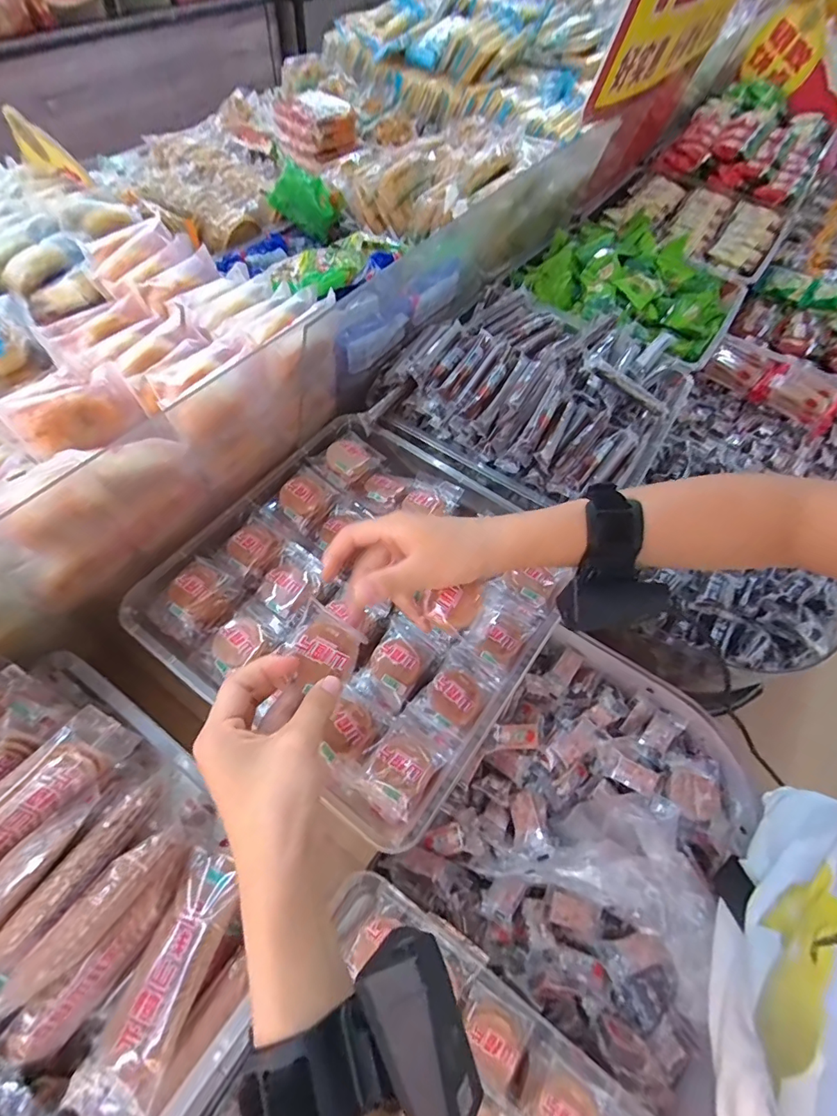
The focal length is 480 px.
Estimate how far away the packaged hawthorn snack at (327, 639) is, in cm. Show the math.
Edge pixels: (363, 612), (301, 690)
True size ≈ 6.3 cm
Size in the image = √((363 - 301)² + (690 - 612)²) = 100 px
Distance from the camera = focal length · true size / size in the image = 480 · 6.3 / 100 = 30.2 cm
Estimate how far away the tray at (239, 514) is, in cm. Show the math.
Edge pixels: (139, 647), (441, 456)
True size ≈ 32.5 cm
Size in the image = √((441 - 139)² + (647 - 456)²) = 357 px
Distance from the camera = focal length · true size / size in the image = 480 · 32.5 / 357 = 43.7 cm
